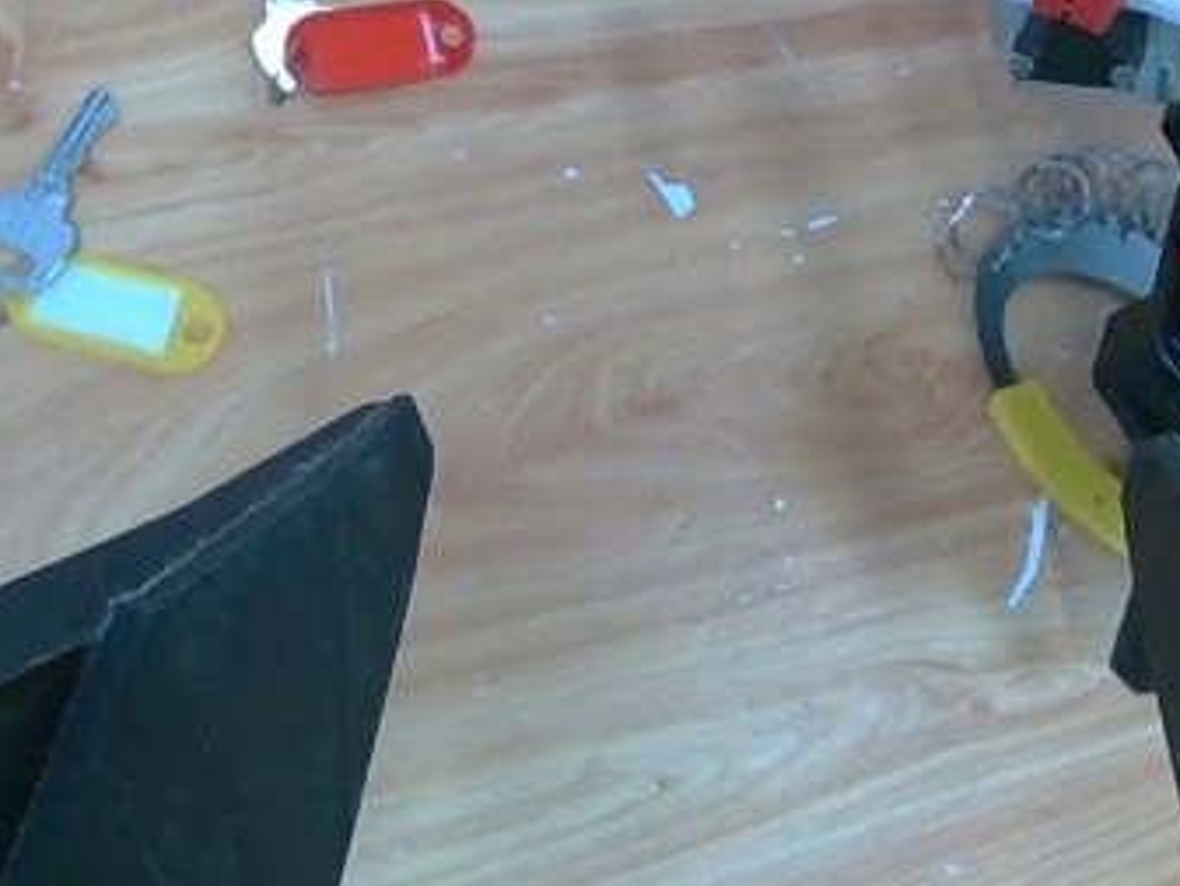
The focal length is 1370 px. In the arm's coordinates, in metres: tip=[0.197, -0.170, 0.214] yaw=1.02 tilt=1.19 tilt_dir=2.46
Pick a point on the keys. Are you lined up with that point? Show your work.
Keys: pixel (369, 43)
Going straight down, the gripper lands at: (526, 594)
Error right in the picture ≈ -0.052 m
Error up in the picture ≈ 0.135 m
Picture right, in the arm's axes = (cos(yaw), sin(yaw)) = (cos(1.02), sin(1.02)) = (0.523, 0.852)
Picture up, in the arm's axes = (-sin(yaw), cos(yaw)) = (-0.852, 0.523)
Move = error right * picture right + error up * picture up = -0.052 * (0.523, 0.852) + 0.135 * (-0.852, 0.523) = (-0.142, 0.026) m
Goal = tip + move = (0.197, -0.170) + (-0.142, 0.026) = (0.055, -0.144) m
Length of the move = sqrt((-0.142)^2 + 0.026^2) = 0.144 m
Lined up (within 0.02 m)? 0.144 >= 0.02, so no
